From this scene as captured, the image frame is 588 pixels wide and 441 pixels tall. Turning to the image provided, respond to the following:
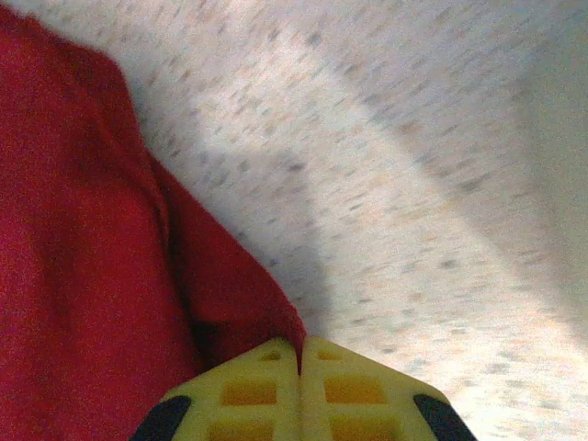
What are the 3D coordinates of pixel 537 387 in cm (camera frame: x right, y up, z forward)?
(7.4, -5.0, 10.9)

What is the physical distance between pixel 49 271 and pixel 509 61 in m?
0.17

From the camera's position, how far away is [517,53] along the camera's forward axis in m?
0.12

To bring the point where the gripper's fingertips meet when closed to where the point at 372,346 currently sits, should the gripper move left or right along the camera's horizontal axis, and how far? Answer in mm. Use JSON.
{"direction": "right", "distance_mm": 23}

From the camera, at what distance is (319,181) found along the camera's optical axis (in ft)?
0.40

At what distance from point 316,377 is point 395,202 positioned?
2.65 inches

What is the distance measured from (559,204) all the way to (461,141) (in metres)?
0.04

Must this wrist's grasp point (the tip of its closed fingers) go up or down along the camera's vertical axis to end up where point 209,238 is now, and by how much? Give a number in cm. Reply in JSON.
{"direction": "up", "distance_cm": 3.0}

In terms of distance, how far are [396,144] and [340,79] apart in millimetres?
30

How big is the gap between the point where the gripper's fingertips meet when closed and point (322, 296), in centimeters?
2.7

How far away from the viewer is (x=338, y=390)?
0.07m

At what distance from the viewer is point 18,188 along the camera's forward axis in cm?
11.6

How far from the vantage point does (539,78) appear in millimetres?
118

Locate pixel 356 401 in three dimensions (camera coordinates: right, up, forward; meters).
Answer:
(0.012, -0.036, 0.072)

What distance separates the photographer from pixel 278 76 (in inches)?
4.93

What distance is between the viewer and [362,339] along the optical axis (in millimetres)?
114

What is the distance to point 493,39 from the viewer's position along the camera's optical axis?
121 millimetres

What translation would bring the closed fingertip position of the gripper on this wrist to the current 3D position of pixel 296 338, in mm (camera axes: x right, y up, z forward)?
(-1, 7, -6)

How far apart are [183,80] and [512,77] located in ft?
0.37

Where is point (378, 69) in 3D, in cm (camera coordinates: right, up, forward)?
(2.9, 5.3, 12.3)

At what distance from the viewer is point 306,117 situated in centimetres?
12.3

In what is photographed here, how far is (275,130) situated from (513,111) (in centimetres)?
7.9
